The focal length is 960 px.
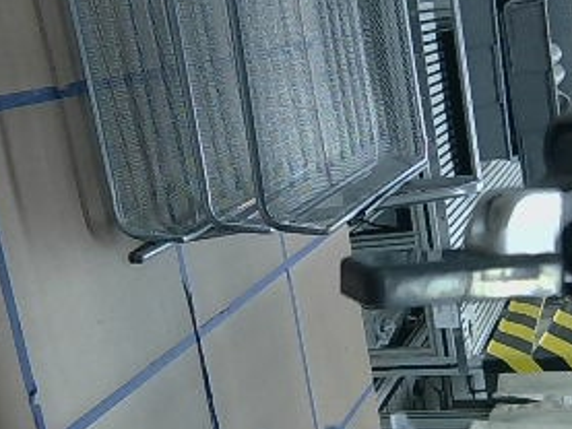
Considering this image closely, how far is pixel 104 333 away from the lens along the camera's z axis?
0.738 m

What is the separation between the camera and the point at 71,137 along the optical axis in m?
0.724

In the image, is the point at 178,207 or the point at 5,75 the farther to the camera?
the point at 178,207

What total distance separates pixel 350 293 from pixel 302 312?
95.4cm

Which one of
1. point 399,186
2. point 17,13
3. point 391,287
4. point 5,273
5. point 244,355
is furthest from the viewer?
point 244,355

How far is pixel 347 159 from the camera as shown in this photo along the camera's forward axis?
906 millimetres

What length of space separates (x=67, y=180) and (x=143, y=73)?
0.121m

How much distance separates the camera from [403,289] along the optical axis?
0.537 feet

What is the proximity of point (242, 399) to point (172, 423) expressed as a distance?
5.54 inches

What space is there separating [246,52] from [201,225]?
0.488 feet

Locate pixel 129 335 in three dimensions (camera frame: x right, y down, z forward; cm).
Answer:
(-12.7, 9.8, 76.9)

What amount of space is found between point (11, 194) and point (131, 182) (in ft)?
0.422

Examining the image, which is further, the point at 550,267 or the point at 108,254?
the point at 108,254

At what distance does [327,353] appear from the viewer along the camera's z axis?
3.870 ft

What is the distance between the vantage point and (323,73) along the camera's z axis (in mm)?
899

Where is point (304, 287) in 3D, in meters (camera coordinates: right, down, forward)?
(0.022, 0.087, 1.132)

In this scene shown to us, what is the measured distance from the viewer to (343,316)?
124.9 cm

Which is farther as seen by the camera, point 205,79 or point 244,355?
point 244,355

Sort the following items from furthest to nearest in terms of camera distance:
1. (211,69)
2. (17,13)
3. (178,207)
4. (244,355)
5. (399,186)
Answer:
(244,355) > (399,186) > (178,207) > (211,69) > (17,13)

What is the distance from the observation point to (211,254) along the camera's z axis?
3.014 feet

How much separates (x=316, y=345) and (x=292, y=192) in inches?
17.14

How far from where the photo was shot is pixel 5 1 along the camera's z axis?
66.7 cm

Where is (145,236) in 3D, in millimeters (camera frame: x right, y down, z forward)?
(-110, 17, 750)
